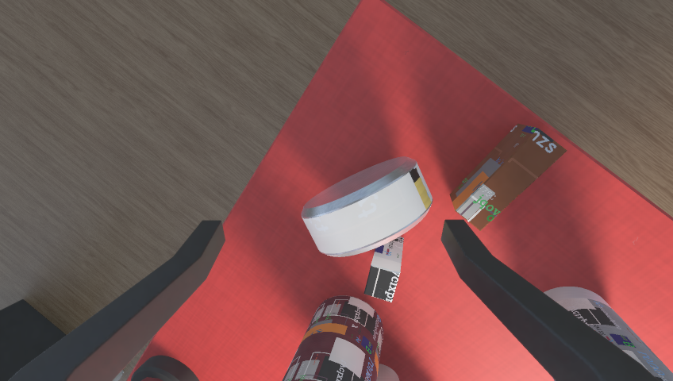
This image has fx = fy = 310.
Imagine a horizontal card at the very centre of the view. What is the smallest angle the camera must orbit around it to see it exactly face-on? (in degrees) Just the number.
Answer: 21
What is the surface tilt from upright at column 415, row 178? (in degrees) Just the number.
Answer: 20
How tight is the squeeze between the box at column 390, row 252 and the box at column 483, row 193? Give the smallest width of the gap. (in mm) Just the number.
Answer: 51
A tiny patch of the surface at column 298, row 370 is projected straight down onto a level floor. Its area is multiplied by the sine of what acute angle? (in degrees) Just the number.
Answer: 1
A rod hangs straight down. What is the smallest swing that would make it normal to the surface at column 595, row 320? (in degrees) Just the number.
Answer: 90
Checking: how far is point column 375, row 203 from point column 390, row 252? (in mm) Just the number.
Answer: 72
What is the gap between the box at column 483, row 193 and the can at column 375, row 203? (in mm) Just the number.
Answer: 16
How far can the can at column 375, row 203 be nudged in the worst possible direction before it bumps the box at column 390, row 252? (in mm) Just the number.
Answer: 19
